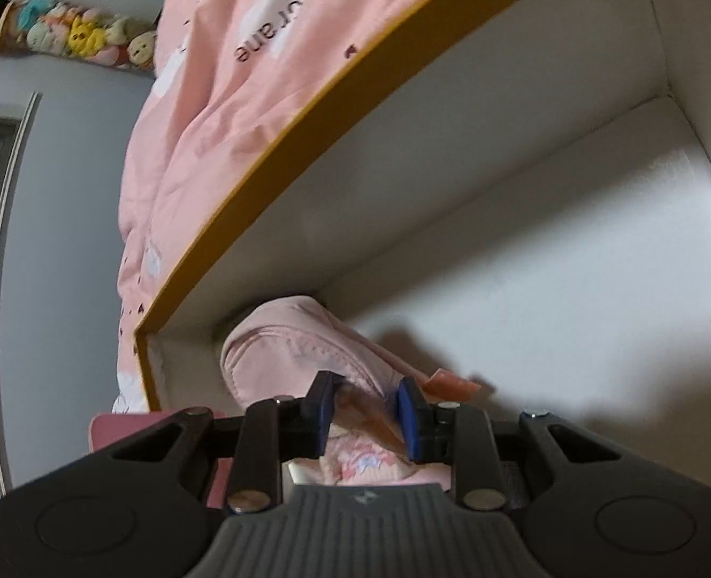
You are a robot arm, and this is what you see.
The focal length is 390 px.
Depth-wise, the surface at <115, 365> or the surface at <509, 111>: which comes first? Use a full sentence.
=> Of the surface at <115, 365> and the surface at <509, 111>, nearest the camera position is the surface at <509, 111>.
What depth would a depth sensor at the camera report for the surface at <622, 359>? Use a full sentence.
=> The range from the camera to the surface at <622, 359> is 13.7 cm.
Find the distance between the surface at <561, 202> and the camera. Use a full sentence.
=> Relative to the camera, the surface at <561, 202> sits at a depth of 15.3 cm.
